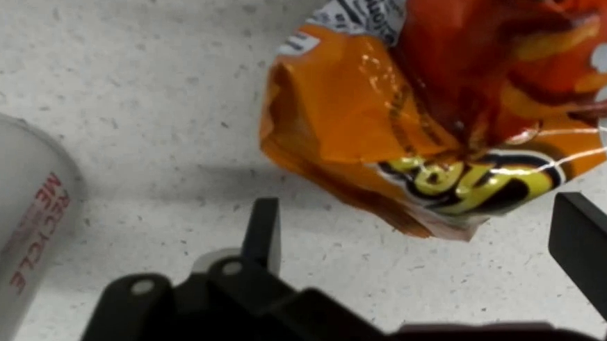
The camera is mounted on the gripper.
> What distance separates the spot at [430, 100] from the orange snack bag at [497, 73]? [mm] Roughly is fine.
16 mm.
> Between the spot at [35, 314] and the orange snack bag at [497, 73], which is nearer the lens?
The orange snack bag at [497, 73].
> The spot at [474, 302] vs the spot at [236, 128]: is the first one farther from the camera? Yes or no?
Yes.
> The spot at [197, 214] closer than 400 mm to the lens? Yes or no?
Yes.
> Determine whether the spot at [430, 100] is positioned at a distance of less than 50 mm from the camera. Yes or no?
No.
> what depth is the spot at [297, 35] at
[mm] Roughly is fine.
117 mm.
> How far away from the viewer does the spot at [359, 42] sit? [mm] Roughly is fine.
115 mm.
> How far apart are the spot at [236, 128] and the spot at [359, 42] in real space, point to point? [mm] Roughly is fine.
70 mm.
